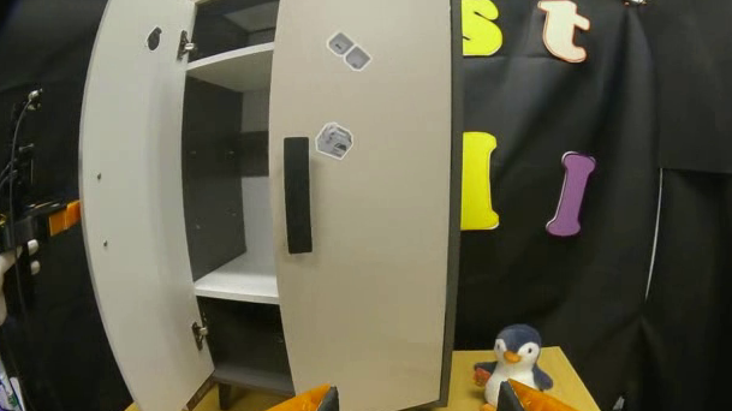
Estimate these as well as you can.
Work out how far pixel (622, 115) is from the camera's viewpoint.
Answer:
Pixel (622, 115) has a depth from the camera of 39.7 inches.
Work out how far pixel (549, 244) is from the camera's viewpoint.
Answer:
Pixel (549, 244) has a depth from the camera of 40.6 inches.
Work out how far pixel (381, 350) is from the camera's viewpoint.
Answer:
Pixel (381, 350) has a depth from the camera of 20.3 inches.
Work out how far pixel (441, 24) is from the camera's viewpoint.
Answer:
Pixel (441, 24) has a depth from the camera of 17.8 inches.
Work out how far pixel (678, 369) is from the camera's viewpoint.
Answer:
Pixel (678, 369) has a depth from the camera of 32.9 inches.
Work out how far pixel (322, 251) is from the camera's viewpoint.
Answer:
Pixel (322, 251) has a depth from the camera of 19.1 inches.
